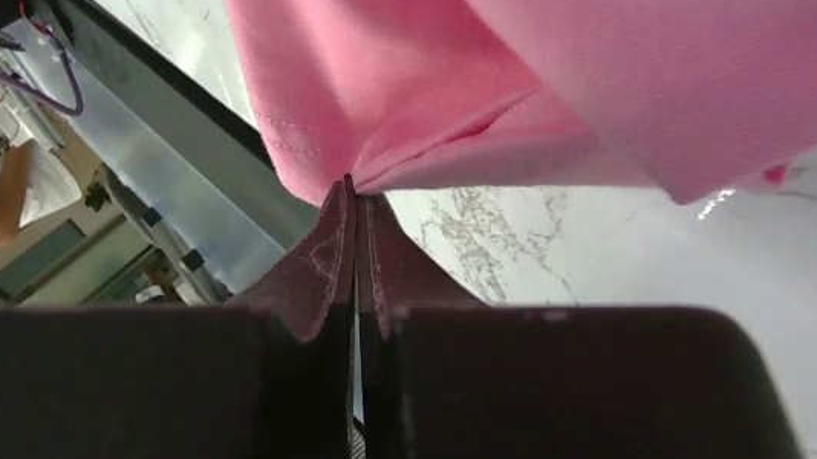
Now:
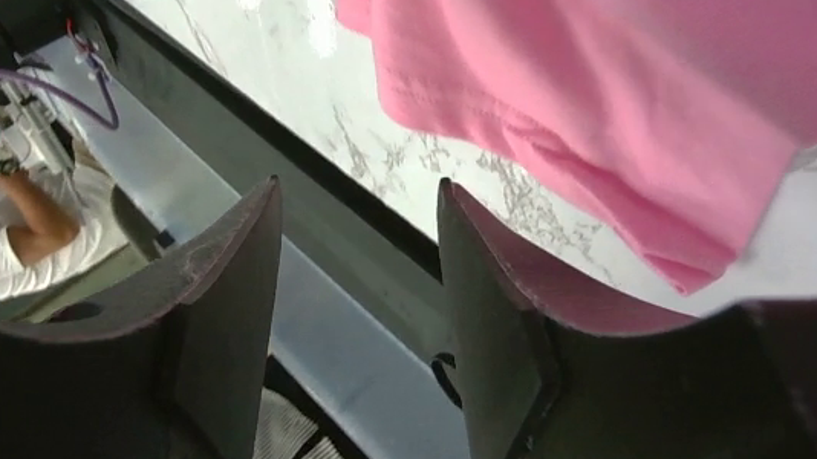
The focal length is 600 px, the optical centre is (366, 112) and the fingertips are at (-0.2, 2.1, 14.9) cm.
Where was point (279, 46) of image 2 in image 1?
[214, 31]
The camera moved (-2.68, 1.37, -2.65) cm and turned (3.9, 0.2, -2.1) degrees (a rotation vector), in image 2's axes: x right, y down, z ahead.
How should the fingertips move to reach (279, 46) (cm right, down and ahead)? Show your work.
Same point in image 1: (214, 31)
Lens distortion: small
Corrected for the turn = (214, 31) rotated by (-3.9, -0.2, 2.1) degrees = (215, 67)
Disparity in x = 215 - 279 = -64 px
Pixels from centre = 215 - 366 = -151 px
Depth = (focal length * move right - pixels from centre * move ahead) / disparity = (600 * (-2.68) - (-151) * (-2.65)) / (-64) = (-1608 - 400.15) / (-64) = -2008.15 / (-64) = 31.4 cm
Right of the camera = (x - centre x) * depth / focal length = (279 - 366) * 31.4 / 600 = -4.6 cm
Down from the camera = (y - centre y) * depth / focal length = (46 - 112) * 31.4 / 600 = -3.5 cm
From the fingertips = (right, down, depth) - fingertips = (-4.6, -3.5, 31.4) - (-0.2, 2.1, 14.9) = (-4.4, -5.6, 16.5) cm
Between the fingers? no
